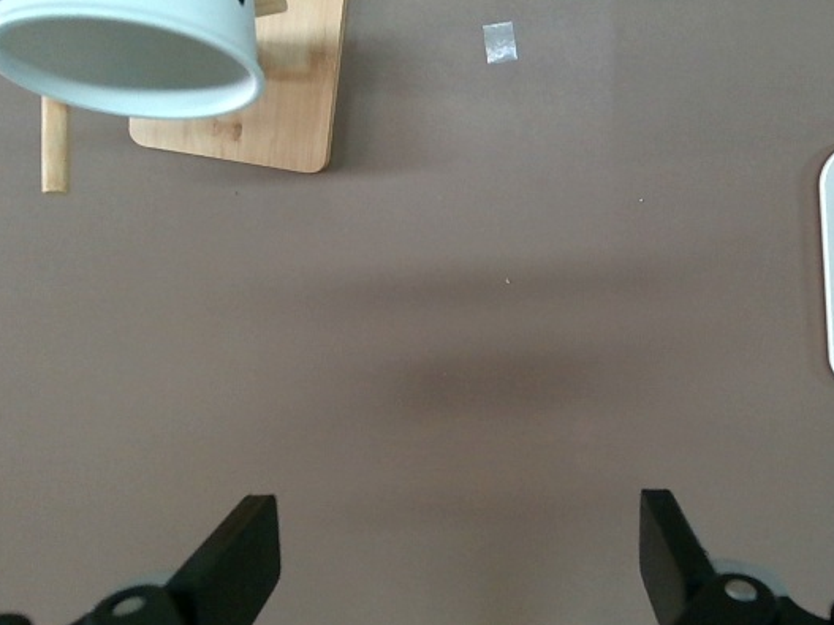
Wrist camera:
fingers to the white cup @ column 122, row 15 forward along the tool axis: 5.6 centimeters
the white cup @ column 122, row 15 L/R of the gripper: left
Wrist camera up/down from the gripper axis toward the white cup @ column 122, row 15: up
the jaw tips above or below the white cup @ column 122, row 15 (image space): below
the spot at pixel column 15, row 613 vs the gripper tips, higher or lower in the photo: lower
